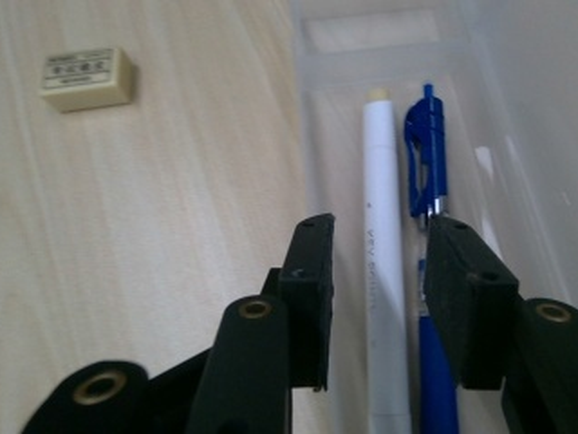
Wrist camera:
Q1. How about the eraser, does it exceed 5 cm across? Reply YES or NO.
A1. NO.

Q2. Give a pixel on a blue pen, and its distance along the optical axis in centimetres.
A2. <428, 143>, 15 cm

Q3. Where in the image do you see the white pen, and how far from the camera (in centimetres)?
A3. <383, 163>, 15 cm

